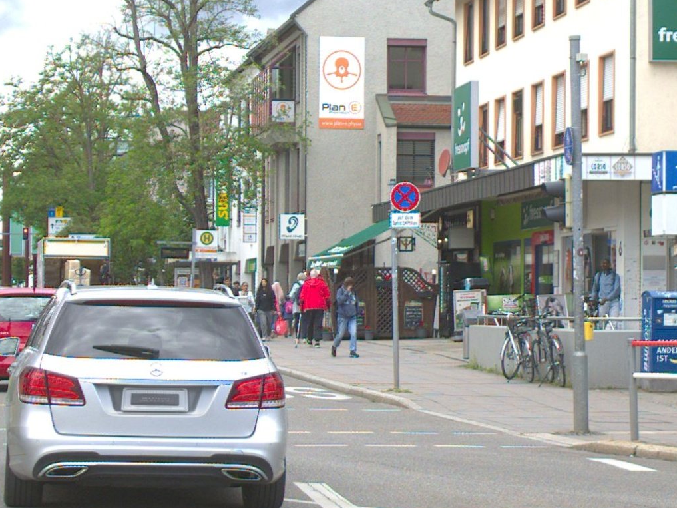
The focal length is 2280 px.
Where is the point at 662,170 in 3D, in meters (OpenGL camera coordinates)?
(6.12, 1.57, -43.40)

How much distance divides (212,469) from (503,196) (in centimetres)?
4620

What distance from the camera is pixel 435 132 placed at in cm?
7427

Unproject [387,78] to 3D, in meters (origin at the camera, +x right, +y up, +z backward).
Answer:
(1.60, 5.77, -75.51)

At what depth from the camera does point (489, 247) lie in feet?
207

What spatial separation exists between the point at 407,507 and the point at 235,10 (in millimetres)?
62240

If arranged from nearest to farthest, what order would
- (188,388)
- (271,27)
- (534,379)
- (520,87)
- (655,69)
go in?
1. (188,388)
2. (534,379)
3. (655,69)
4. (520,87)
5. (271,27)

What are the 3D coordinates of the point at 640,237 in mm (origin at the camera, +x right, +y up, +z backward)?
(6111, 330, -46356)

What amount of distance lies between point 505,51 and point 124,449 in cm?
4802

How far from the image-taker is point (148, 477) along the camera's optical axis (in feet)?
45.1

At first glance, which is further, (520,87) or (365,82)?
(365,82)

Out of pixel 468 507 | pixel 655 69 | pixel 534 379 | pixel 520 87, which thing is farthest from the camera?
pixel 520 87

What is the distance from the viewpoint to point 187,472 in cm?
1361

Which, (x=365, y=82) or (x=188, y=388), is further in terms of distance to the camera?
(x=365, y=82)

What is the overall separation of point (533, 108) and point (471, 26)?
62.0 ft

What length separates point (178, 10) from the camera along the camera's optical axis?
77.7 m

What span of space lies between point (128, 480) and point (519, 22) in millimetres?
46640

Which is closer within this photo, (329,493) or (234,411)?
(234,411)

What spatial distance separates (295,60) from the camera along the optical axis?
7872 cm

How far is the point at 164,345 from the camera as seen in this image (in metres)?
13.7

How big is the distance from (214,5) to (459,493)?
60411 millimetres

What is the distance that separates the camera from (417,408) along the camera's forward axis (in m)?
27.7

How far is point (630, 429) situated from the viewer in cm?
2420
